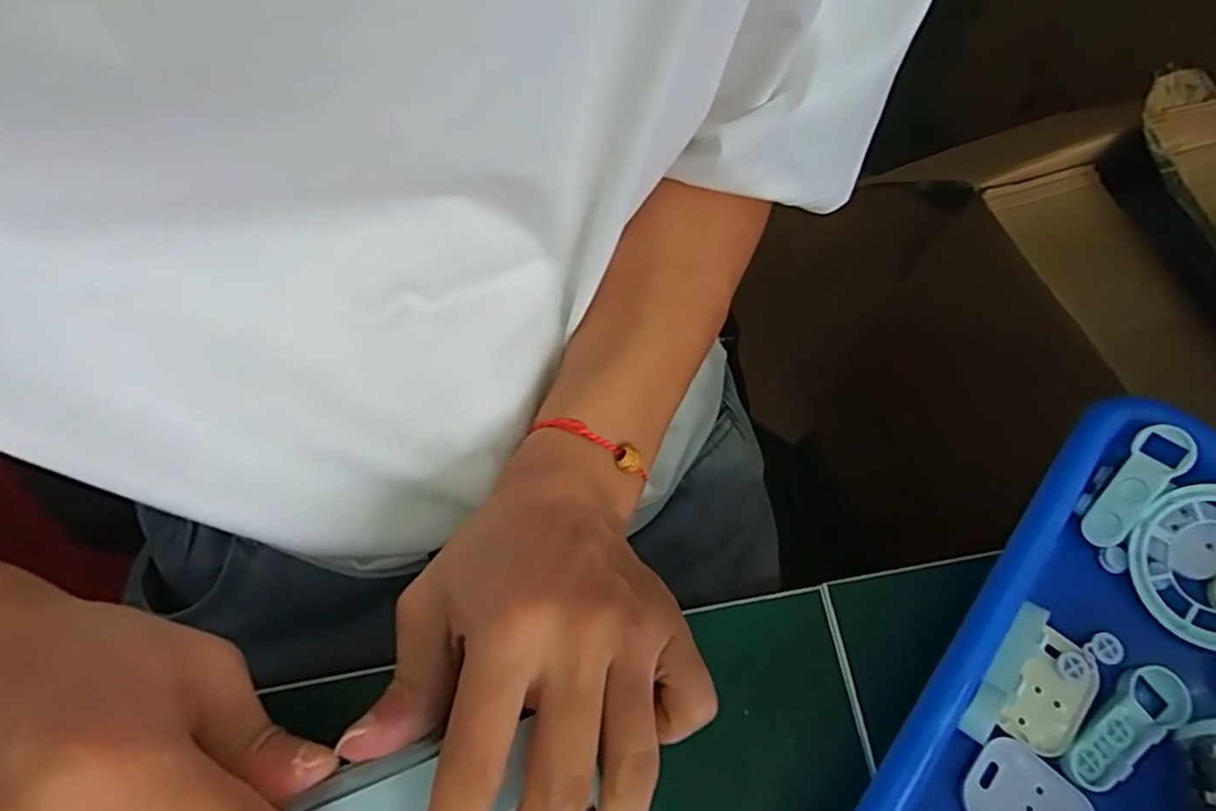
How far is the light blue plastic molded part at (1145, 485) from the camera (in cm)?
23.7
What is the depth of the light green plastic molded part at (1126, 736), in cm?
21.5
